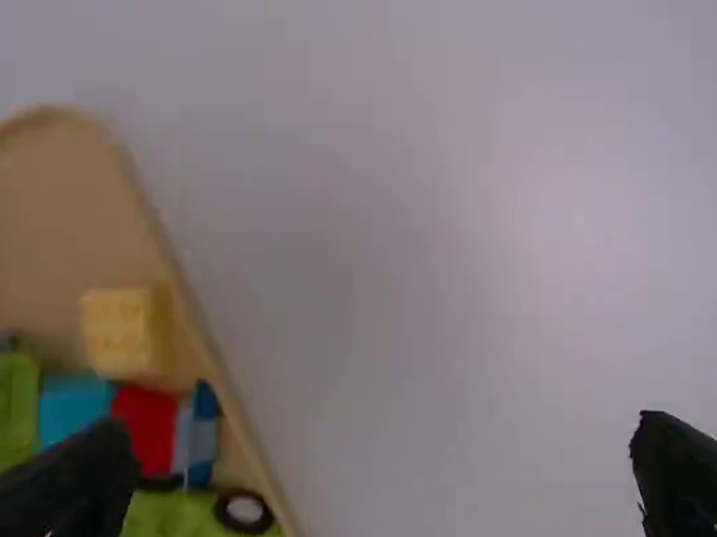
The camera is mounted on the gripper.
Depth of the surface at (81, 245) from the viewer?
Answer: Around 268 millimeters
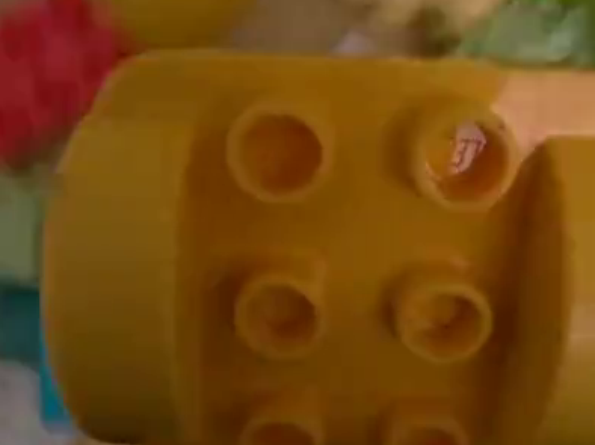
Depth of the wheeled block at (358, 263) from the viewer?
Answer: Around 57 millimeters
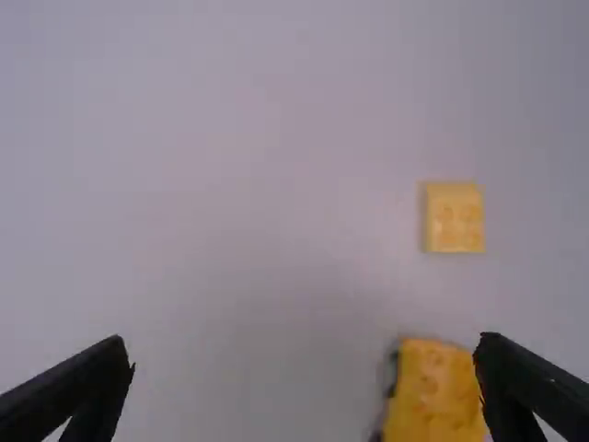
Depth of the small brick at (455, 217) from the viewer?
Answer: Around 223 millimeters
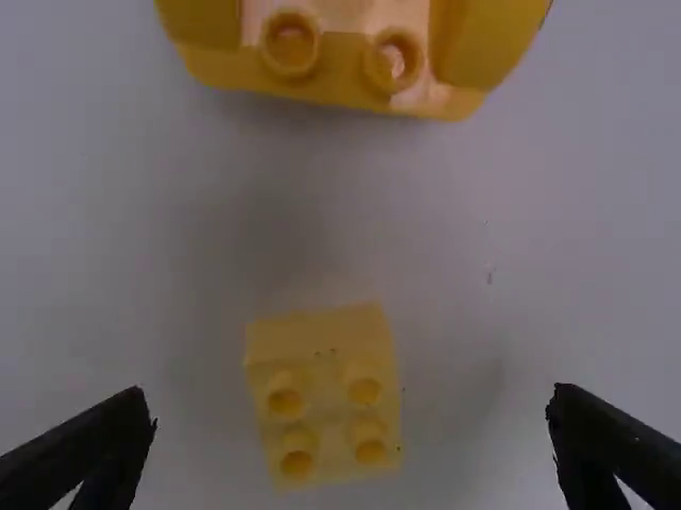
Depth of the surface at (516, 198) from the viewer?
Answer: Around 101 millimeters
